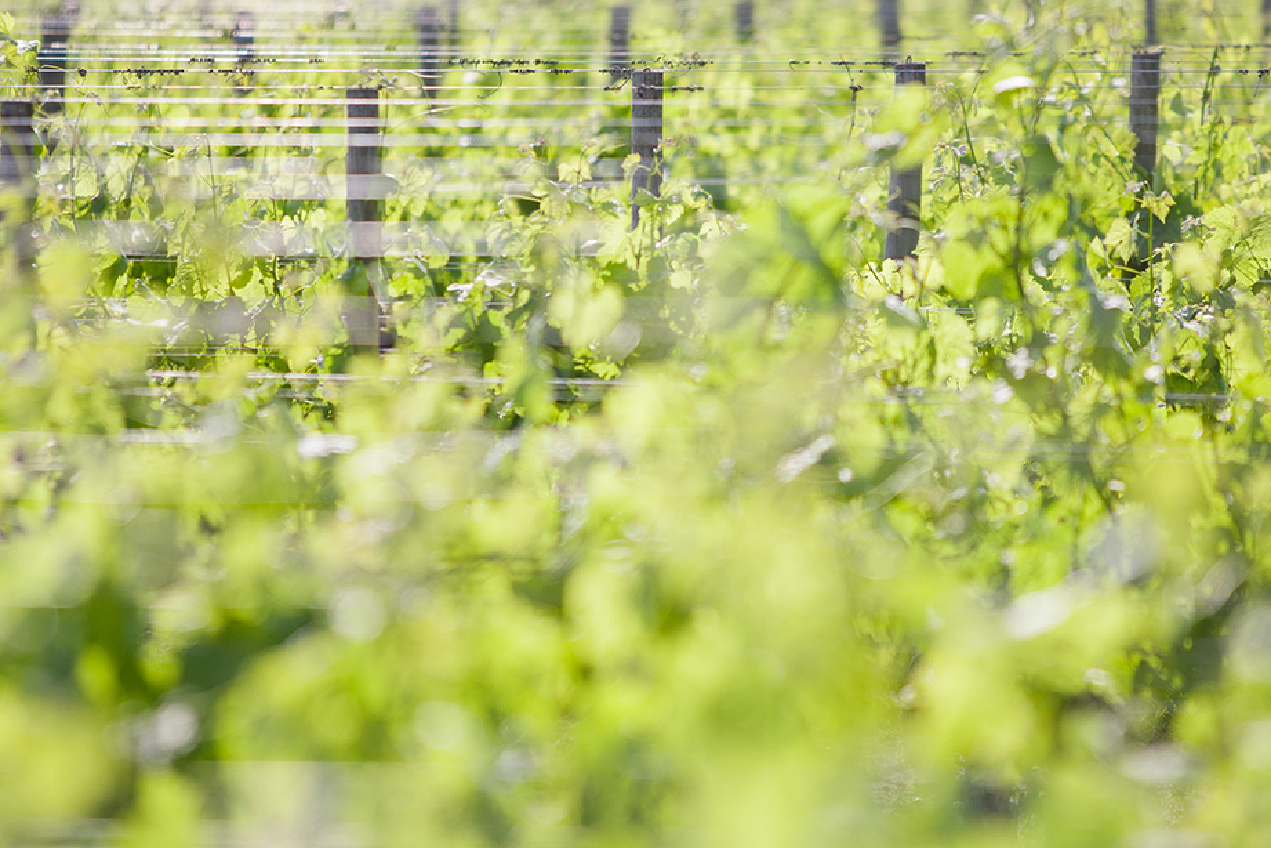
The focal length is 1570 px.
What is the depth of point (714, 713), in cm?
191.7
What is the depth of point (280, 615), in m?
2.024
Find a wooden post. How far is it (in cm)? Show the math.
Position in the image: (365, 212)
Endpoints: (362, 87), (365, 347)
Apparent size = sqrt((365 - 362)**2 + (347 - 87)**2) = 260 px
Actual size ~ 70.0 cm
Distance = focal length * actual size / apparent size = 1570 * 70.0 / 260 = 422.7 cm
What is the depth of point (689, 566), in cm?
204.7
